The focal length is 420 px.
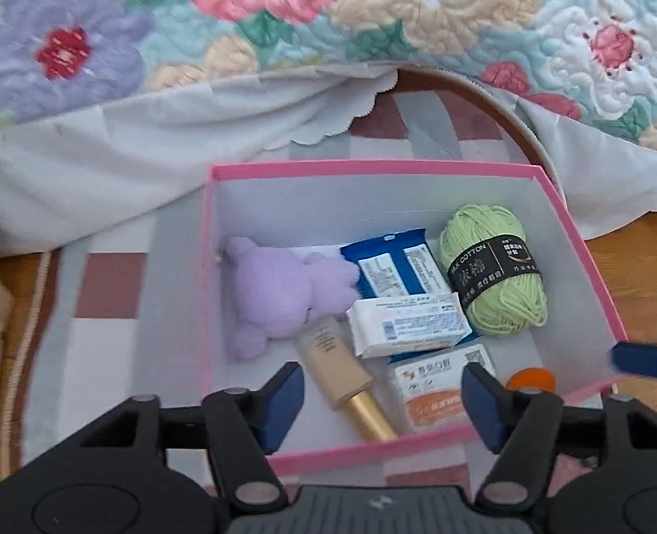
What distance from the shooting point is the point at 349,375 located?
289mm

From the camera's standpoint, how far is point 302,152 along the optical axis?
40.3 centimetres

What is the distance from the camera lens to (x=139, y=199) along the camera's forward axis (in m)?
0.36

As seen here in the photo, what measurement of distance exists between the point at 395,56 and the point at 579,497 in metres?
0.36

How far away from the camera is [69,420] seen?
0.27 m

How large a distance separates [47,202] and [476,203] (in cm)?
38.6

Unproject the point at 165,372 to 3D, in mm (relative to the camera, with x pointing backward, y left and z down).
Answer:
(-307, 129, 80)

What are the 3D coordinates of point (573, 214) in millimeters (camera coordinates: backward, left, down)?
(-403, -264, -60)

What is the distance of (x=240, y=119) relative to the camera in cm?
37.4

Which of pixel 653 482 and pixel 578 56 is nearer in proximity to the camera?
pixel 653 482

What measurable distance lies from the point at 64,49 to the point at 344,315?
0.31m

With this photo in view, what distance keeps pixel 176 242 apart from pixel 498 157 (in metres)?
0.32

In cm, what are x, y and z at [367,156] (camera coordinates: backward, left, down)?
(-41.3, -3.7, -11.0)

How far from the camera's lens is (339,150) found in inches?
16.15

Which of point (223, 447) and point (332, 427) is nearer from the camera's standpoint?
point (223, 447)

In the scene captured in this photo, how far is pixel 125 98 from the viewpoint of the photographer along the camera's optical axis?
12.08 inches

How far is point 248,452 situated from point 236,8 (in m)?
0.34

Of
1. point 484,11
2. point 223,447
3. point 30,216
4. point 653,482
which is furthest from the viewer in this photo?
point 30,216

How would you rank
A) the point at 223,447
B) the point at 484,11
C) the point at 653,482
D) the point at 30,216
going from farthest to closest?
1. the point at 30,216
2. the point at 484,11
3. the point at 223,447
4. the point at 653,482

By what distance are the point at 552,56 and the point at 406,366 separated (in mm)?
273

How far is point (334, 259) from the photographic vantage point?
0.35 m

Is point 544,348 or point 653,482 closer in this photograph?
point 653,482

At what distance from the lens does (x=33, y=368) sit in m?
0.29
